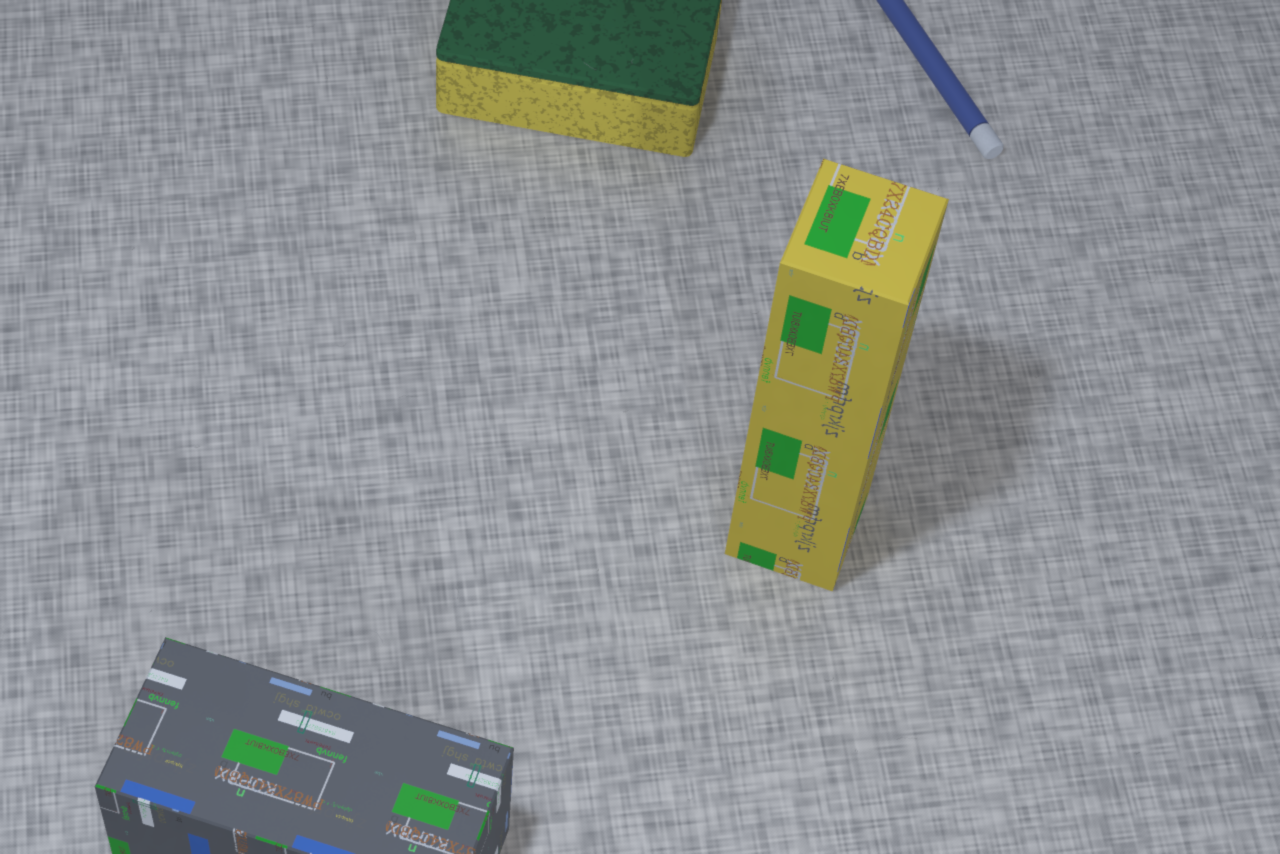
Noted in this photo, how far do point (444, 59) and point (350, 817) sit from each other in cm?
35.8

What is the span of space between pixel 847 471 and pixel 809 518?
4.0 centimetres

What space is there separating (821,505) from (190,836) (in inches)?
10.07

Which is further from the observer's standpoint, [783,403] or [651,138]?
[651,138]

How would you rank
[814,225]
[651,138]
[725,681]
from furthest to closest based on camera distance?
[651,138]
[725,681]
[814,225]

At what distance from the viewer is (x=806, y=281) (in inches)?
33.23

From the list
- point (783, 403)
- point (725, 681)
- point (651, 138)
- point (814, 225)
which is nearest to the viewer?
point (814, 225)

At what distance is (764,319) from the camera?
1.063 metres

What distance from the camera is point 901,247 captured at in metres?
0.847

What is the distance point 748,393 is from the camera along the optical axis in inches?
41.06

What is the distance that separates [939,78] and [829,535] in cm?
26.0

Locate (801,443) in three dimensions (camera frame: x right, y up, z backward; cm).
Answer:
(5.7, -0.6, -92.1)

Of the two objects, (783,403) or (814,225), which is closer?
(814,225)

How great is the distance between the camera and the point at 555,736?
955 mm

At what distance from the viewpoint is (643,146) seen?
110.2cm

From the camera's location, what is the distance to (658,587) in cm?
99.2

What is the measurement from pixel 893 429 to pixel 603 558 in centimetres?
13.2

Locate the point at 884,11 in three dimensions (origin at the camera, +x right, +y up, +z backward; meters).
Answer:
(0.109, 0.185, -1.153)

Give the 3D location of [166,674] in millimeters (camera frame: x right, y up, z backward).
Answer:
(-161, -84, -882)

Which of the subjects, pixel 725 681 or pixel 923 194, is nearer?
pixel 923 194

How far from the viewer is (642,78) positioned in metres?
1.075

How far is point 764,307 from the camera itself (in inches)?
41.98

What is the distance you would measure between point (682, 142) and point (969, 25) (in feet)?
0.508
